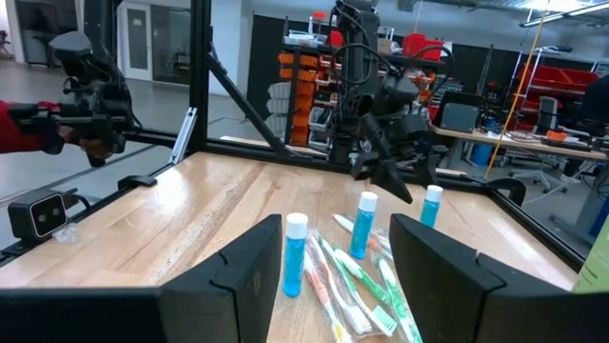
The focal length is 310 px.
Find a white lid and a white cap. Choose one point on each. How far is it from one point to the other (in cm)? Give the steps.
White lid: pixel (432, 198), depth ~ 42.5 cm
White cap: pixel (297, 218), depth ~ 32.3 cm
Gap across the image ~ 18.5 cm
Depth gap = 42.5 - 32.3 = 10.2 cm
Distance = sqrt(gap across the image**2 + depth gap**2) = sqrt(18.5**2 + 10.2**2) = 21.1 cm
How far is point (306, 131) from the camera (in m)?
2.812
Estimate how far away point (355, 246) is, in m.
0.419
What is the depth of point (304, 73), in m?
2.692
